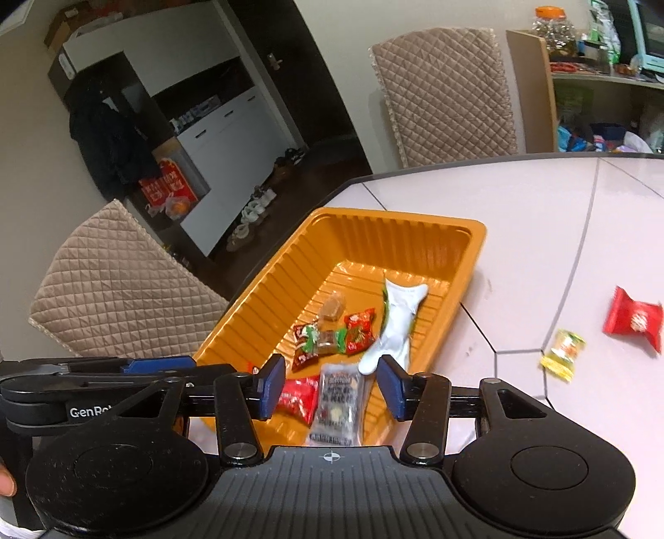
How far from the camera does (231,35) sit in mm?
2103

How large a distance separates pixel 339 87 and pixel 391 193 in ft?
3.134

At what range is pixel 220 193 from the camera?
2.173 m

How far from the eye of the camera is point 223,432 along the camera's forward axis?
63mm

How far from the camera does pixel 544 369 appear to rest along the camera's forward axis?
0.213m

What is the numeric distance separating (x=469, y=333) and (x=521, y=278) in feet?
0.283

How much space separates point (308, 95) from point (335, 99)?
0.278 meters

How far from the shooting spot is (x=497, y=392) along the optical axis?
0.258 ft

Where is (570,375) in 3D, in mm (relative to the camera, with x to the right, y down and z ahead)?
(199, 74, 195)

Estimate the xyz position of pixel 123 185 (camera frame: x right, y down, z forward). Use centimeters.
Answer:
(-143.8, -69.3, 169.6)

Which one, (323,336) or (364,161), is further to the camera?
(364,161)

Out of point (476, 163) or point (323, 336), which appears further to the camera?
point (476, 163)

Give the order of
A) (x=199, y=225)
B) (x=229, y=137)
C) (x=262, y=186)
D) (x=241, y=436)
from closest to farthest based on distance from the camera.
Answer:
(x=241, y=436) < (x=199, y=225) < (x=229, y=137) < (x=262, y=186)

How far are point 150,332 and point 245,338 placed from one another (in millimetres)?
643

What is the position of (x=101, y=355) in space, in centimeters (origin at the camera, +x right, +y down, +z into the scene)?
(-63.0, 18.9, 66.2)

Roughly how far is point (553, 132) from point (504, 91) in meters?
0.218

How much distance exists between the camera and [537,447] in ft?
0.164

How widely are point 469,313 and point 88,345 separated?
870mm

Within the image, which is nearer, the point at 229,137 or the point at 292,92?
the point at 229,137

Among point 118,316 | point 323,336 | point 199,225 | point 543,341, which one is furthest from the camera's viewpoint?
point 199,225

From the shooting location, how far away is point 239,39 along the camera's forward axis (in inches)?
84.26

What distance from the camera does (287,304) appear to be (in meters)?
0.358

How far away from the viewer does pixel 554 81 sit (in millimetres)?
774
